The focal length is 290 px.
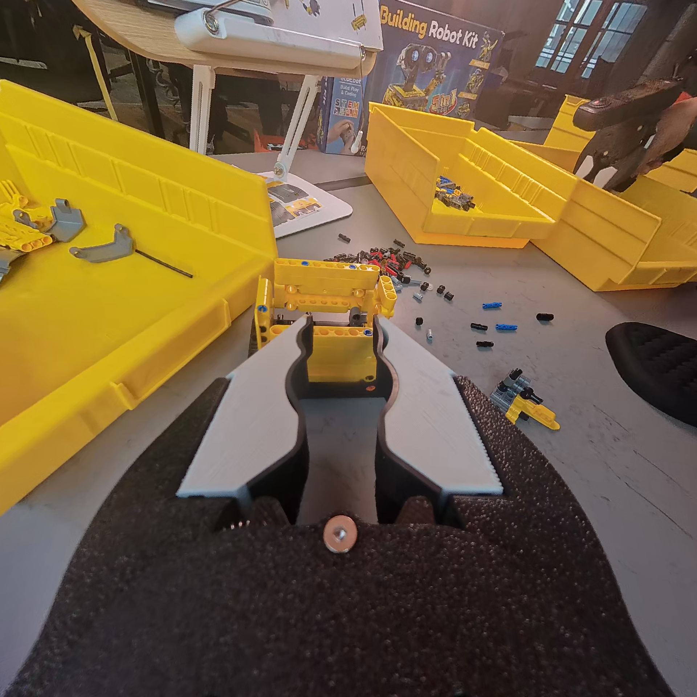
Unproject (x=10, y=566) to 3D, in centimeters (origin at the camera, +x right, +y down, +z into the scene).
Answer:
(-14.6, 9.4, 12.7)

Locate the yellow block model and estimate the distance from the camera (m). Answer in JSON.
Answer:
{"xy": [326, 301], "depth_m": 0.217}

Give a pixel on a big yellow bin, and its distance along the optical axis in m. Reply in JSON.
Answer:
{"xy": [113, 320], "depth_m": 0.220}

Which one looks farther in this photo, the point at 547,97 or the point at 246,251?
the point at 547,97

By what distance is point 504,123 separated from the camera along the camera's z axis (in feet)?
2.741

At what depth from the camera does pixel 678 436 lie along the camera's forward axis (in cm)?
24.8

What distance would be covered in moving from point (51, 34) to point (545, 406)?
7.955 feet

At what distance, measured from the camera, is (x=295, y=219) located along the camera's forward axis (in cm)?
37.5

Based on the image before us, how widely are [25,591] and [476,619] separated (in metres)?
0.184

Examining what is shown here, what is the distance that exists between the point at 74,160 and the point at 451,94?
653 mm

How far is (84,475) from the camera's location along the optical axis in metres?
0.154

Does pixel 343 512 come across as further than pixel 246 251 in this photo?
No

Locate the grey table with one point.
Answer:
(565, 471)

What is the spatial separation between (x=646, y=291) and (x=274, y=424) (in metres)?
0.586

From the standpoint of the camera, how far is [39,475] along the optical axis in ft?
0.408

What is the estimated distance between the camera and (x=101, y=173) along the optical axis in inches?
9.72

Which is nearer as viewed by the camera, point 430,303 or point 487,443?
point 487,443

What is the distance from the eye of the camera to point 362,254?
343 mm

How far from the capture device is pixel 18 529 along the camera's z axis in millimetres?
135

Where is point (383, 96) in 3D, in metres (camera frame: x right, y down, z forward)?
(0.067, -0.474, 0.551)
